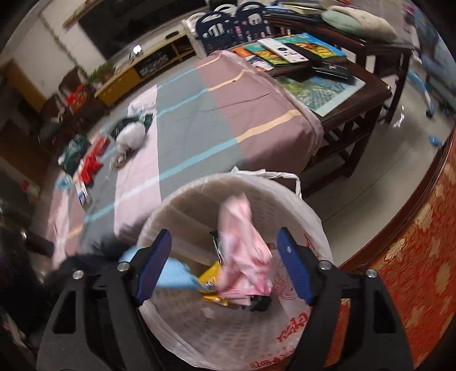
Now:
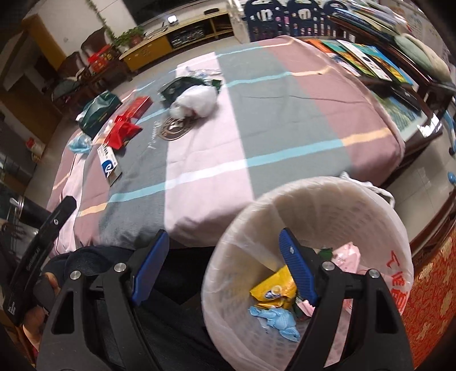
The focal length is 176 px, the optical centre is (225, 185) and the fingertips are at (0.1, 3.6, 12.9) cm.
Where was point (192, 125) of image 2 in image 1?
[131, 156]
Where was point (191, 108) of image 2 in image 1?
[126, 144]
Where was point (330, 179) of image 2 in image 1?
[214, 176]
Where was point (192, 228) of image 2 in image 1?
[129, 231]
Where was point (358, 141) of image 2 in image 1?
[254, 134]
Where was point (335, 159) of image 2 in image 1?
[228, 156]
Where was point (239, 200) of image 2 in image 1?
[153, 206]
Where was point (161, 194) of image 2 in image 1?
[112, 211]
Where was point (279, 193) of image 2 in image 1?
[173, 196]
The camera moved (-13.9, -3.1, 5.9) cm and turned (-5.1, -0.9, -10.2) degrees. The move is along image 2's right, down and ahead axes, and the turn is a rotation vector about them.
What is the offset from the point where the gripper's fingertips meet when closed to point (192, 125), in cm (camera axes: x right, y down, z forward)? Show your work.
Same point in image 1: (131, 156)
Lens distortion: too large to triangulate
Estimated depth ≈ 30.9 cm
Right of the camera ≈ -6.1 cm
Down from the camera ≈ -11.0 cm
Offset = (right, down, depth) - fingertips = (-6.1, -11.0, 30.9) - (0.1, 3.6, 12.9) = (-6.2, -14.6, 18.0) cm
Between the fingers? no
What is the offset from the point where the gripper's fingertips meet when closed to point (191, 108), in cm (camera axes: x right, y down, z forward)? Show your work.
Same point in image 1: (126, 144)
Lens distortion: too large to triangulate
Estimated depth ≈ 28.0 cm
Right of the camera ≈ -6.0 cm
Down from the camera ≈ -13.2 cm
Offset = (right, down, depth) - fingertips = (-6.0, -13.2, 28.0) - (0.1, 3.6, 12.9) = (-6.1, -16.8, 15.1) cm
Between the fingers? no
